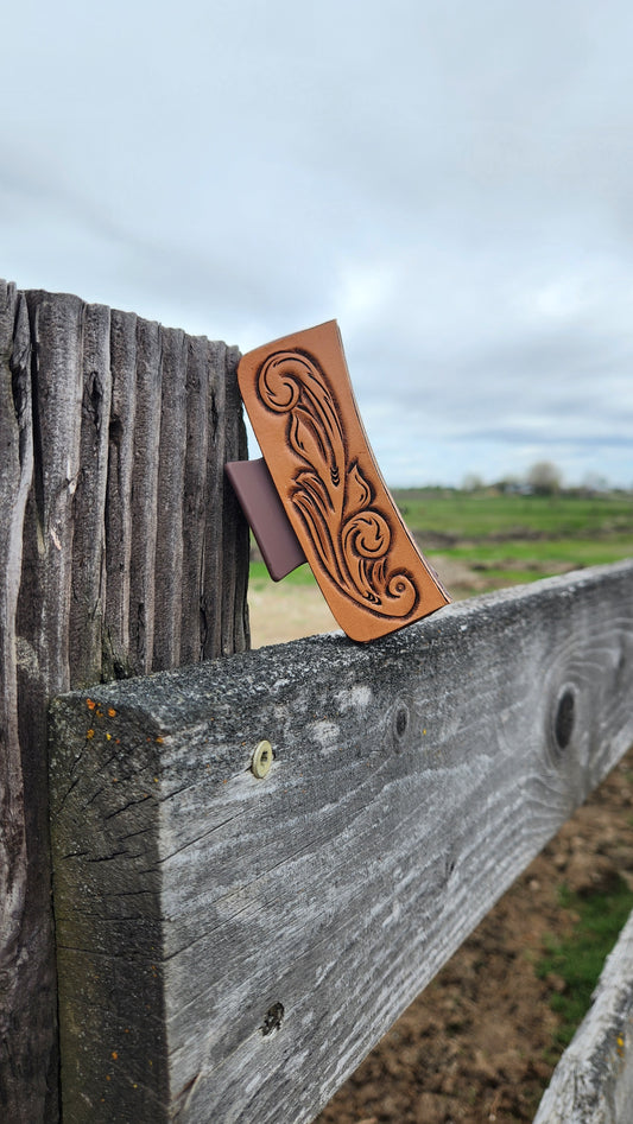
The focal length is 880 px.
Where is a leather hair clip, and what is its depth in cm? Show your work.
Location: (326, 489)
Opposite edges: (266, 344), (385, 634)
Apparent size = √((385 − 266)² + (634 − 344)²) = 313 px
True size ≈ 10.0 cm
Distance from the camera = focal length × true size / apparent size = 880 × 10.0 / 313 = 28.1 cm
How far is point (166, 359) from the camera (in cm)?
26.1
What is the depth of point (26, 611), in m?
0.231
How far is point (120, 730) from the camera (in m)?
0.220
